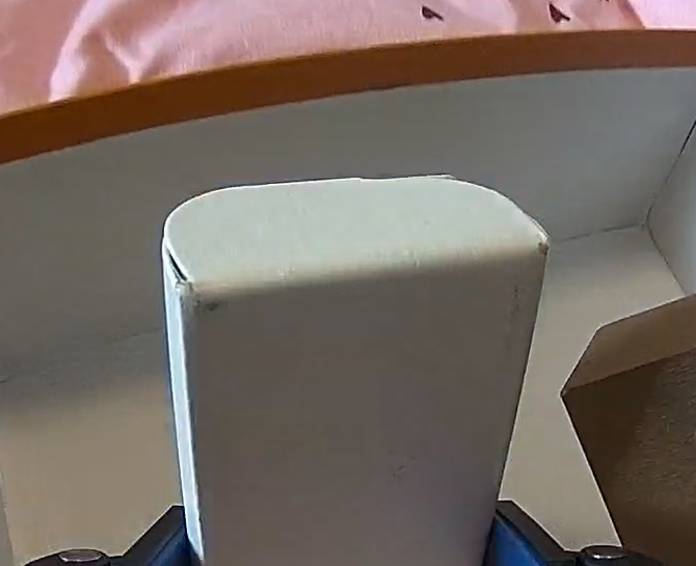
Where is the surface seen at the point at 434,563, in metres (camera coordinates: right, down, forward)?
(0.014, 0.046, 0.122)

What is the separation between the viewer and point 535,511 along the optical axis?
23.8cm

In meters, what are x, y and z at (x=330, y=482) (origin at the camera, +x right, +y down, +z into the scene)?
(-0.002, 0.028, 0.108)

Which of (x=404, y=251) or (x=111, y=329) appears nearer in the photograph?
(x=404, y=251)

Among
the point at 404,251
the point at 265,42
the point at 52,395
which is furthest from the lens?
the point at 265,42

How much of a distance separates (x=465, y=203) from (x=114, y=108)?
0.11 m

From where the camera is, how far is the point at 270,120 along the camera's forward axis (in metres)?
0.20

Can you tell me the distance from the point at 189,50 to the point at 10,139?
151 mm

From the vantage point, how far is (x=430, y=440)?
0.11m

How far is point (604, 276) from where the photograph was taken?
29.8cm

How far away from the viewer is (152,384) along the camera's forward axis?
0.24m

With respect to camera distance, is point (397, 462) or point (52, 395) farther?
point (52, 395)

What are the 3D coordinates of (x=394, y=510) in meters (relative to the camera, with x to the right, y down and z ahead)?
(0.007, 0.034, 0.113)

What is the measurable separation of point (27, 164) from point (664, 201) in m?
0.24

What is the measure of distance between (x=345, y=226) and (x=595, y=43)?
158 millimetres

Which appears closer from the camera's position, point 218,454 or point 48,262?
point 218,454

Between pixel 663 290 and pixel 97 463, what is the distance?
0.728ft

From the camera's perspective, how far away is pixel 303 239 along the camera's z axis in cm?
9.6

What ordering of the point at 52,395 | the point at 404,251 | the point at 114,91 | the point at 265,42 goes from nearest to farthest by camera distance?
the point at 404,251
the point at 114,91
the point at 52,395
the point at 265,42

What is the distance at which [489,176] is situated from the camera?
0.26m

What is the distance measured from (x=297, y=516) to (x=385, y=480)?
14 mm

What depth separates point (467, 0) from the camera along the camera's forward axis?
0.35 meters

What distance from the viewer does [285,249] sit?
3.69 inches
